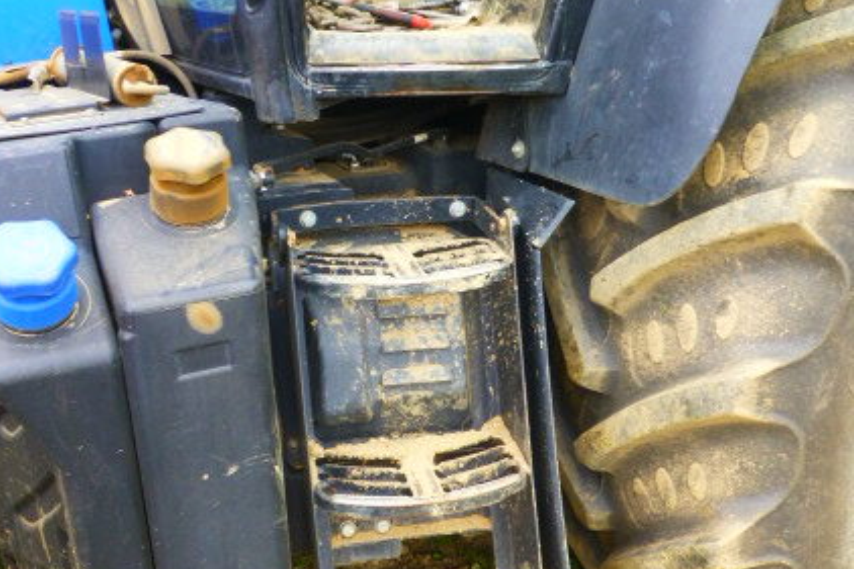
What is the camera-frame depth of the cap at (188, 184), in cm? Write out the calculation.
Edge pixels: (188, 127), (188, 228)
Physical size across the line of sight ≈ 13.0 cm
Size in the image = 228 - 127 = 101 px
Focal length ≈ 900 px
Distance from the camera = focal length * physical size / size in the image = 900 * 13.0 / 101 = 115.8 cm
